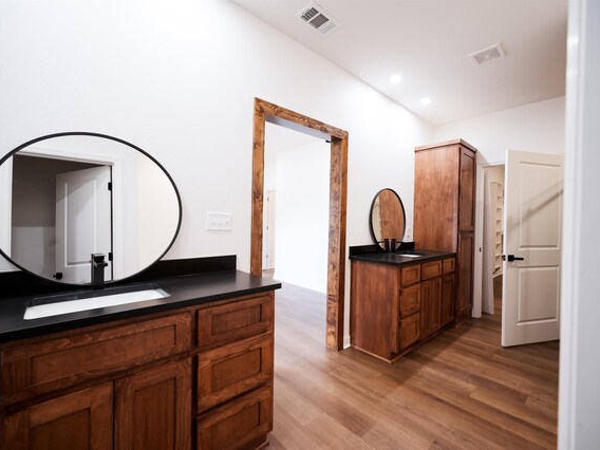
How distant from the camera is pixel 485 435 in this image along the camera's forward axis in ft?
5.35

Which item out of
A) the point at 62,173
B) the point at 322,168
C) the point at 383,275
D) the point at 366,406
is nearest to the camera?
the point at 62,173

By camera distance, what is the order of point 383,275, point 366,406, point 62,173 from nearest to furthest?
point 62,173 < point 366,406 < point 383,275

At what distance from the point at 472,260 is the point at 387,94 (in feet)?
8.17

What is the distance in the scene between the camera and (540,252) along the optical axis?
2897mm

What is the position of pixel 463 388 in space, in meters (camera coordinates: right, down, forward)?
(1.25, 1.25, 2.09)

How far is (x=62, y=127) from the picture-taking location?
142 cm

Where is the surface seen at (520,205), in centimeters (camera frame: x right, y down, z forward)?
(232, -21, 285)

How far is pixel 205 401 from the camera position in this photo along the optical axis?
4.35ft

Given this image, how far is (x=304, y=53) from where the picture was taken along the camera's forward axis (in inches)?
95.2

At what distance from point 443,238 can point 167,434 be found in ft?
10.7

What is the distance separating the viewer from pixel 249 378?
4.80 ft

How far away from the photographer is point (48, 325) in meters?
0.97

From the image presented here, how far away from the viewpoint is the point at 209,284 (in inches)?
61.2

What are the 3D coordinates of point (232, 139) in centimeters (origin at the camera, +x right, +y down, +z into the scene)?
(-47, -60, 198)

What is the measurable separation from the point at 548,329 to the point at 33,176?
14.7 feet

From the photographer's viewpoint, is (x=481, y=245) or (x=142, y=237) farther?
(x=481, y=245)

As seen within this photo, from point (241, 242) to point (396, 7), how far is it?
2.00 meters

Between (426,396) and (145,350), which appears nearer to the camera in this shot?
(145,350)

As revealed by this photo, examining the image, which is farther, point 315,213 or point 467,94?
point 315,213

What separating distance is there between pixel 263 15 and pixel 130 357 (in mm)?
2322

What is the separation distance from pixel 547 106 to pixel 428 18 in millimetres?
2320

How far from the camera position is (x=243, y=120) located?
2.03 m
